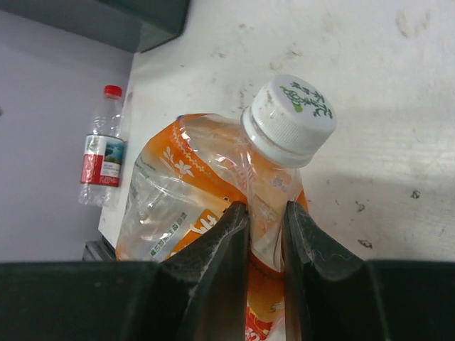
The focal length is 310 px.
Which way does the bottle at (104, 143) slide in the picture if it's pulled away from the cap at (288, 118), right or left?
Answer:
left
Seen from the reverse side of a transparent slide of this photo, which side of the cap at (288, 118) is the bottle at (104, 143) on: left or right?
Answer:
right
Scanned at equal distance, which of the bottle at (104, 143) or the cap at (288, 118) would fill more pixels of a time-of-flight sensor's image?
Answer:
the bottle
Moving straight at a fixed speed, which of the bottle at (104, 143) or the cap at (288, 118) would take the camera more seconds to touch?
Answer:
the bottle
